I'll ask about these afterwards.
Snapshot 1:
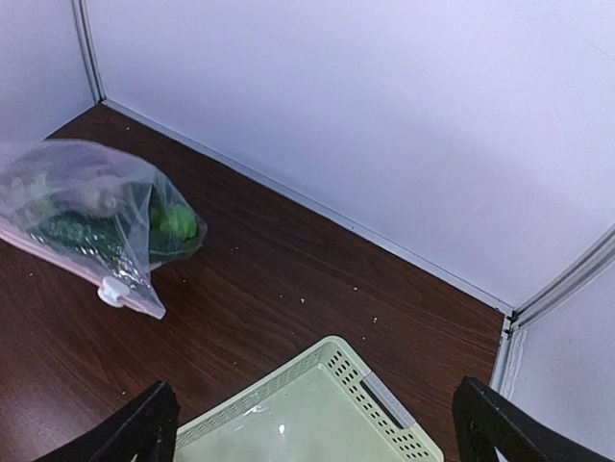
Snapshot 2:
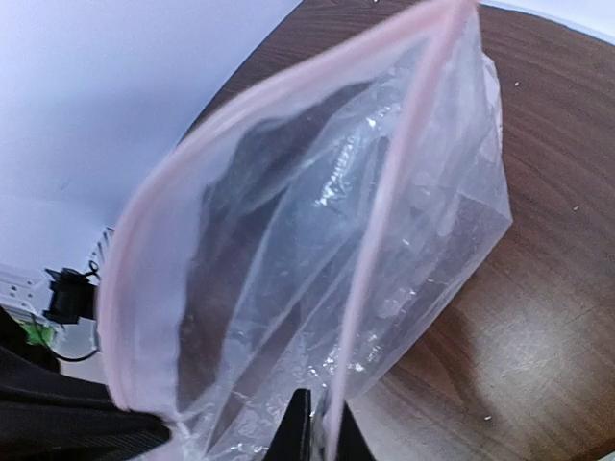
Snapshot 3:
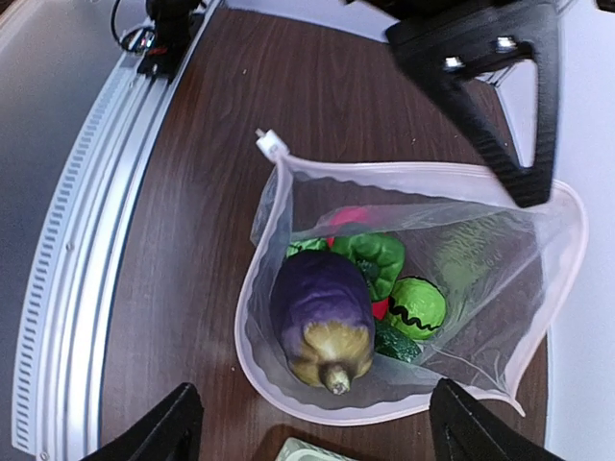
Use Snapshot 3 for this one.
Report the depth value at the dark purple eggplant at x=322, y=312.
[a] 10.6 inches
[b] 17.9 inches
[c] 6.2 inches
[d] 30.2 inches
c
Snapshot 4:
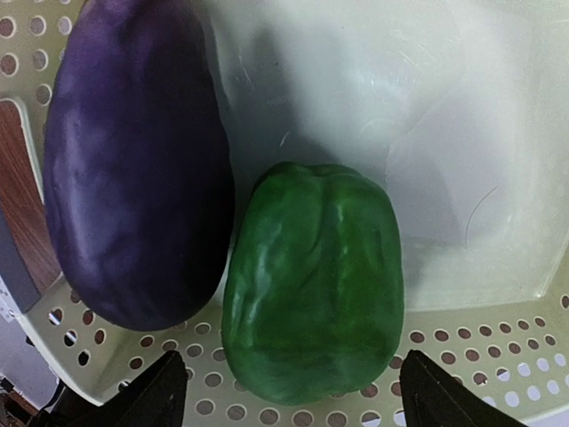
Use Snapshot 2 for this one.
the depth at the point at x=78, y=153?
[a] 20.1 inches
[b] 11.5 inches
a
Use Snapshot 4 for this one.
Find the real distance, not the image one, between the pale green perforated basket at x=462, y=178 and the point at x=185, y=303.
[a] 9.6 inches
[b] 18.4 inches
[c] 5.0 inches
c
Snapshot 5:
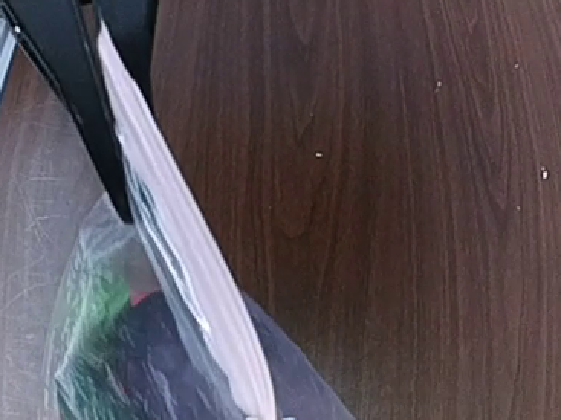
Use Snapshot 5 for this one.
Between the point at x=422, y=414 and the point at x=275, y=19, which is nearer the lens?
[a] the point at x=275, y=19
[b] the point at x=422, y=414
b
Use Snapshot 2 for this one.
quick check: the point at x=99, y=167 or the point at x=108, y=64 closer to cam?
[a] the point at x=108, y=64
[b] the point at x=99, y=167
a
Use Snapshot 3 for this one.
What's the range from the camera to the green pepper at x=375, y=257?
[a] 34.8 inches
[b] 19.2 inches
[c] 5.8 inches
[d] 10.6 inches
d
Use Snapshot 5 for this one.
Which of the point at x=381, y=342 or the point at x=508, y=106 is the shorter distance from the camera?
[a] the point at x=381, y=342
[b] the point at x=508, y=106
a
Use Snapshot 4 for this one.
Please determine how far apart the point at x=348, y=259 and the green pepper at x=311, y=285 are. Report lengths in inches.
0.5 inches
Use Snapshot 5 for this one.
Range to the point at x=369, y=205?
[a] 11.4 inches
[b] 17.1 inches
b
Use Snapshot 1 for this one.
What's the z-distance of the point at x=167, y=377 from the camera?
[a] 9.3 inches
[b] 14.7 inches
b
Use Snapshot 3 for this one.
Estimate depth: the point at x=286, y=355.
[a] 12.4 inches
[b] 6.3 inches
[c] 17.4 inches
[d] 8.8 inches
b
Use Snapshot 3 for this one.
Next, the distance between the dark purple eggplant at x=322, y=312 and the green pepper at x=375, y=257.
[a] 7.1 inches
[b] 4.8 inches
b
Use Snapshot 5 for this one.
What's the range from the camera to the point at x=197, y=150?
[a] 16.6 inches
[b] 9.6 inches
a
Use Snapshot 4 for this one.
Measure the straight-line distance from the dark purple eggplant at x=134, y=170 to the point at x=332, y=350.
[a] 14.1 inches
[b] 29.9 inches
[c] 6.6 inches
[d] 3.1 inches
d
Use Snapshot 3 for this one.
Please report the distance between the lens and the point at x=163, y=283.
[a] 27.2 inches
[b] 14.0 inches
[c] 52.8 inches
b
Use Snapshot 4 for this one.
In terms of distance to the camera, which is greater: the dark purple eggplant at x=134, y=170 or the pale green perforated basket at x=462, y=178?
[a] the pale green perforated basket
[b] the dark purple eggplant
a
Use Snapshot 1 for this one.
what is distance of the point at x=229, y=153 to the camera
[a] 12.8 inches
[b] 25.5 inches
b
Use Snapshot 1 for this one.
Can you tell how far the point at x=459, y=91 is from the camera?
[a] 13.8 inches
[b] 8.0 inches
a
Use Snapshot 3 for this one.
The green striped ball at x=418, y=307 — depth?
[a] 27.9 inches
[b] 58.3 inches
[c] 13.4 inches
c
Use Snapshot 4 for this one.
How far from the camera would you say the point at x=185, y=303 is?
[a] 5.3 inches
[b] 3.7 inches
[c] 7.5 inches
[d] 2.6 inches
b
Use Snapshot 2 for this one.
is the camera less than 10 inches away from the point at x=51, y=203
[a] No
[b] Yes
a
